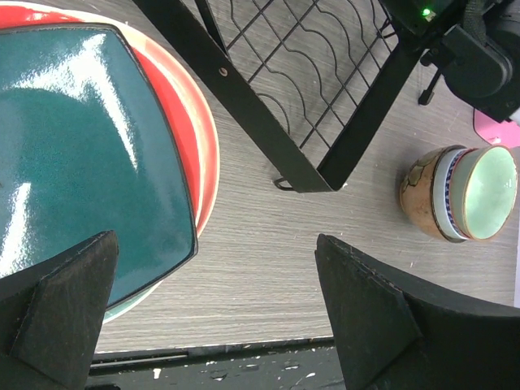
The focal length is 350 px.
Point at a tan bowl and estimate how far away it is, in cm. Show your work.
Pixel: (416, 183)
Opposite edges: (427, 152), (432, 237)
Size in the image = √((432 - 427)² + (237 - 152)²) = 85 px
Real size ≈ 11.1 cm
Depth = focal length · real size / size in the image = 350 · 11.1 / 85 = 45.7 cm
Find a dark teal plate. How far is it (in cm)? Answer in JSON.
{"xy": [28, 162], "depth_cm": 21.8}
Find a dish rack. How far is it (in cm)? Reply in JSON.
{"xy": [301, 64], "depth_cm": 40.4}
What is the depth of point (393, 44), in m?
0.488
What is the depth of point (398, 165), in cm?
50.0
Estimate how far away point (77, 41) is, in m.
0.220
